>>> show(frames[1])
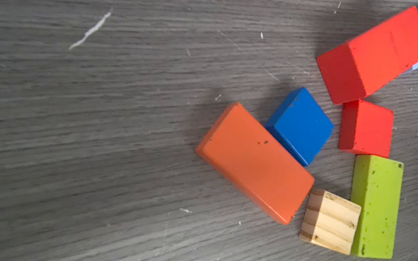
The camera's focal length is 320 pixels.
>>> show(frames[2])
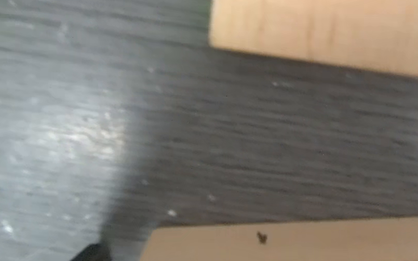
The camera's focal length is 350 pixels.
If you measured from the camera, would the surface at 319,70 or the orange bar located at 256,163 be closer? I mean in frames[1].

the orange bar located at 256,163

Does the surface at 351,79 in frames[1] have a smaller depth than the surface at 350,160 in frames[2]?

no

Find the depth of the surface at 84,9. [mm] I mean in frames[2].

84 mm

